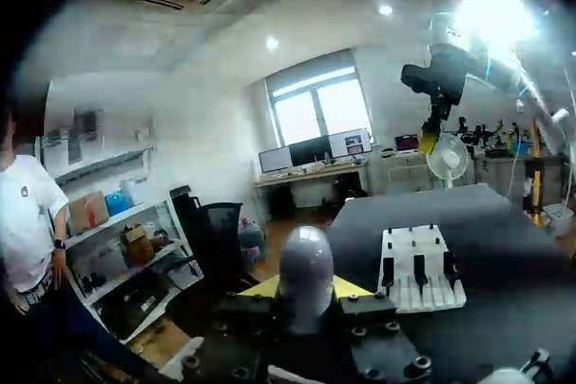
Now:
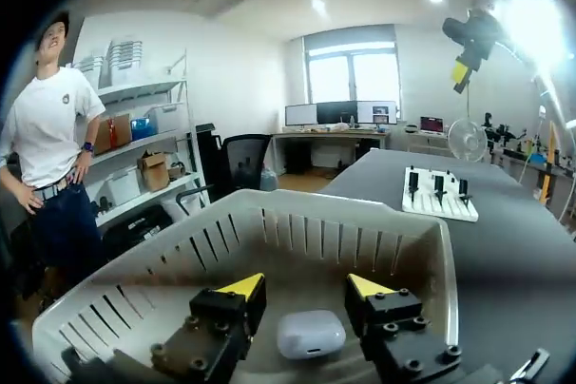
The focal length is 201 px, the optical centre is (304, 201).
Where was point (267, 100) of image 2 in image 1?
[239, 150]
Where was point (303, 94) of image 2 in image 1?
[274, 138]
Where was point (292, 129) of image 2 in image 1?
[269, 176]
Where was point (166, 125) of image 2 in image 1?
[140, 197]
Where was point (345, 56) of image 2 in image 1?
[308, 91]
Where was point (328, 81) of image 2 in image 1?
[296, 119]
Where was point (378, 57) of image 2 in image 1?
[341, 85]
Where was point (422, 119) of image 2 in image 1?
[396, 139]
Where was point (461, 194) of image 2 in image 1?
[446, 273]
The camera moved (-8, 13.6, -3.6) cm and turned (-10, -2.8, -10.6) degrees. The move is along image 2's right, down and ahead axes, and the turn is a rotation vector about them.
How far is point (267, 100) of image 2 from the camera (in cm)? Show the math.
In image 1: (239, 150)
Lens distortion: too large to triangulate
Estimated depth ≈ 284.0 cm
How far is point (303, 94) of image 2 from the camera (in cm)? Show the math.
In image 1: (274, 138)
Lens distortion: too large to triangulate
Estimated depth ≈ 318.9 cm
